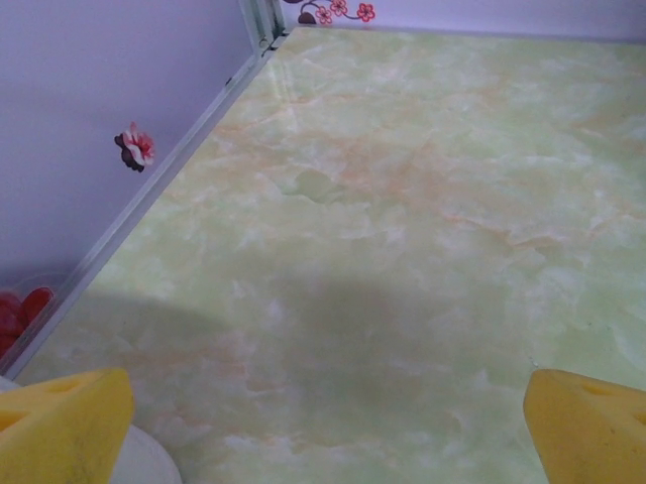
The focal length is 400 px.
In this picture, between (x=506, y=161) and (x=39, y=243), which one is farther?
(x=39, y=243)

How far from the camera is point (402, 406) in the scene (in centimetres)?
19.0

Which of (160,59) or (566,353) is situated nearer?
(566,353)

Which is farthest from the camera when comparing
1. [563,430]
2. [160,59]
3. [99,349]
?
[160,59]

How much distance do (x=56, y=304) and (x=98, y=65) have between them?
18.7cm

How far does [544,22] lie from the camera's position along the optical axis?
36.3 cm

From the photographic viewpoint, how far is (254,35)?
1.503 ft

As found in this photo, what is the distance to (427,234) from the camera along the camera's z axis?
0.24m

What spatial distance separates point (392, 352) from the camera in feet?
0.68

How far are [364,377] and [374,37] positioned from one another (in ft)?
1.08

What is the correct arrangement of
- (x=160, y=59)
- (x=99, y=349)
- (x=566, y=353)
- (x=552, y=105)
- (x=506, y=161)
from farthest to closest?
(x=160, y=59) > (x=552, y=105) > (x=506, y=161) > (x=99, y=349) > (x=566, y=353)

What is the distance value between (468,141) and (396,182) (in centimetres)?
6.4

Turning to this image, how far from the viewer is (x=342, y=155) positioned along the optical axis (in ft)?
0.97

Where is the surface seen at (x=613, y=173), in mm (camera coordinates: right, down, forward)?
(185, -43, 250)

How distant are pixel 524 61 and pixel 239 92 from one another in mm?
256

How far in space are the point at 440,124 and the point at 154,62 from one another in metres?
0.26

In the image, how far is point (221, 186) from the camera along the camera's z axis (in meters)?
0.30

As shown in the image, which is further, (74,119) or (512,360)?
(74,119)

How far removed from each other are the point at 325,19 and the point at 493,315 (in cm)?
38.6

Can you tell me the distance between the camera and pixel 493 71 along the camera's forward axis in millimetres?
329

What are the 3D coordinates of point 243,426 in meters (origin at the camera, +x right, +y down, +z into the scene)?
(-0.039, 0.092, 0.196)

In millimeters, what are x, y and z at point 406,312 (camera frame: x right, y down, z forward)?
(46, 39, 218)

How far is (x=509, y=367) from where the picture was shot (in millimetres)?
193
